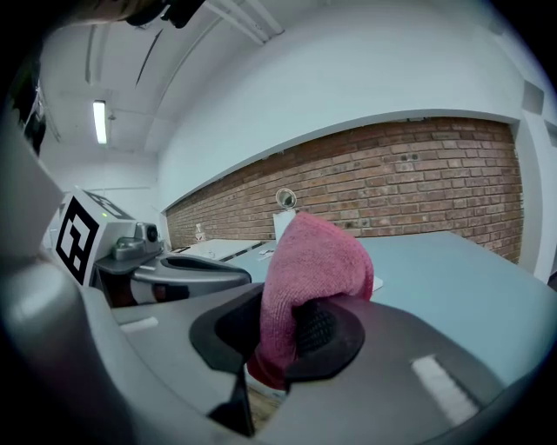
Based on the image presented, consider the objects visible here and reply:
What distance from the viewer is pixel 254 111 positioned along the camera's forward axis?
0.85 metres

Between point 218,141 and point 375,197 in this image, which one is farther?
point 218,141

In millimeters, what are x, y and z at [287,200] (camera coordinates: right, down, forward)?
(38, -121, 796)

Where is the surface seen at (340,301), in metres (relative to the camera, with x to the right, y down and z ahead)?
(0.036, 0.050, 0.069)

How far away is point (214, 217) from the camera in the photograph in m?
1.48

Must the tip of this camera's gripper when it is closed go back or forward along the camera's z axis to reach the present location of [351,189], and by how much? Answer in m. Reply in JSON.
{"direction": "forward", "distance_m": 0.614}

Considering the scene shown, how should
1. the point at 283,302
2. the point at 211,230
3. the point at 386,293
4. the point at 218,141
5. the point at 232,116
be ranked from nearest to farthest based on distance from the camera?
1. the point at 283,302
2. the point at 386,293
3. the point at 232,116
4. the point at 218,141
5. the point at 211,230

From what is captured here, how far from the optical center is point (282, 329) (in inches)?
3.05

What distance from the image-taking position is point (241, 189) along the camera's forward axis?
3.884ft

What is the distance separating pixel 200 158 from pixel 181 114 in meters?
1.56

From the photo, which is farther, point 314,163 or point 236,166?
point 236,166

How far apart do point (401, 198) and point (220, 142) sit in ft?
4.87

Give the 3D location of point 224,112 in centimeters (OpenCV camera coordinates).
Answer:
(-55.9, -107.0, 103.3)

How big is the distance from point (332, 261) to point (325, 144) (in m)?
0.88

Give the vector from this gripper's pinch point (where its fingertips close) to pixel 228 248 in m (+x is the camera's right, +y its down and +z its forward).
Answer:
(-0.419, 0.173, 0.900)

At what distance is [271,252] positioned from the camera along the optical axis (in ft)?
2.31

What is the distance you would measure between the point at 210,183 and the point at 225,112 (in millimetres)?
798

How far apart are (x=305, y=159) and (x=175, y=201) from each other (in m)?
2.26

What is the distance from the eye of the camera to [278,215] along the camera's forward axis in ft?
2.32

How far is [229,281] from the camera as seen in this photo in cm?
9.4

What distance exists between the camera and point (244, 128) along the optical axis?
92.0 centimetres

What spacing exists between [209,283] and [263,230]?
3.352ft

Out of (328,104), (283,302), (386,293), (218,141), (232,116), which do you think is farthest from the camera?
(218,141)

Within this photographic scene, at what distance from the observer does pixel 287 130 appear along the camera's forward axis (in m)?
0.74

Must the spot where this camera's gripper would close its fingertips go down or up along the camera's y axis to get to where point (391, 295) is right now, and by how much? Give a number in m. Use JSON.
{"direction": "down", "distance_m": 0.123}

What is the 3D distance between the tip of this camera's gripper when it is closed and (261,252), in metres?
0.64
